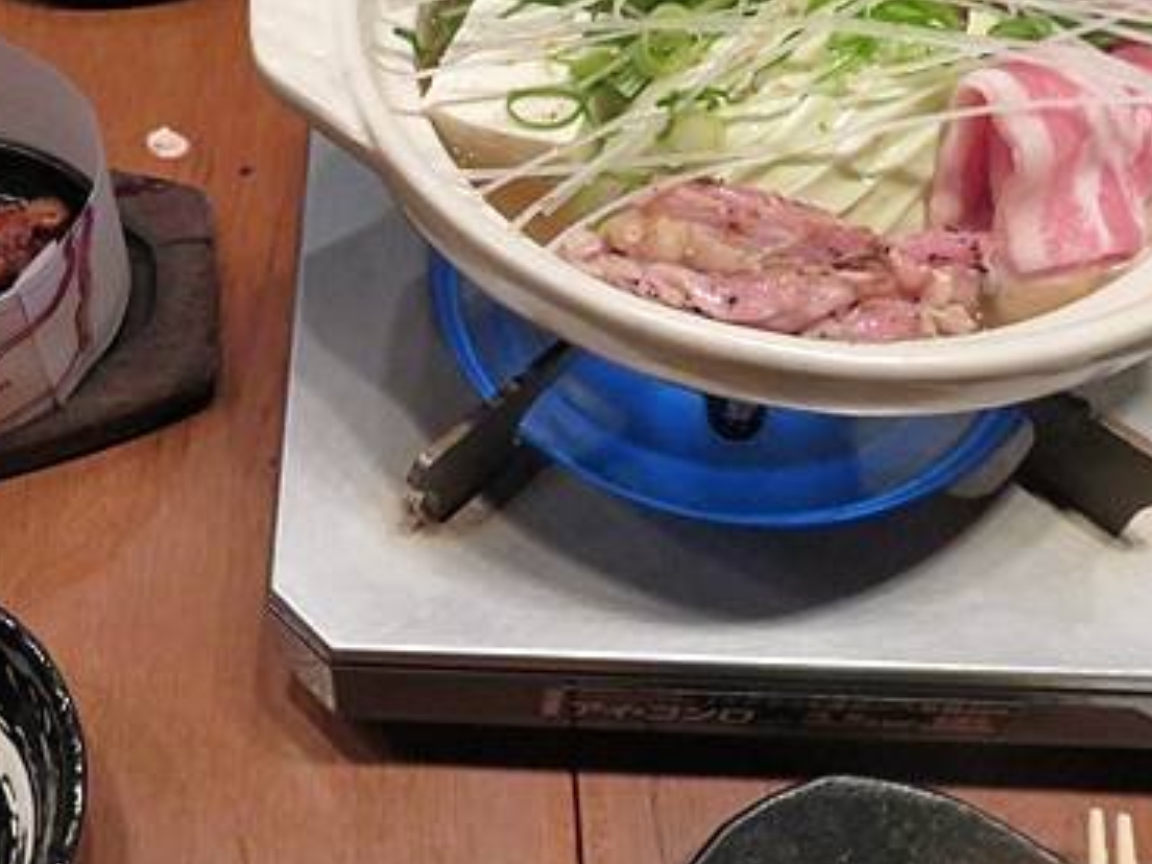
The blue burner ring lies at roughly 72.5 centimeters from the camera.
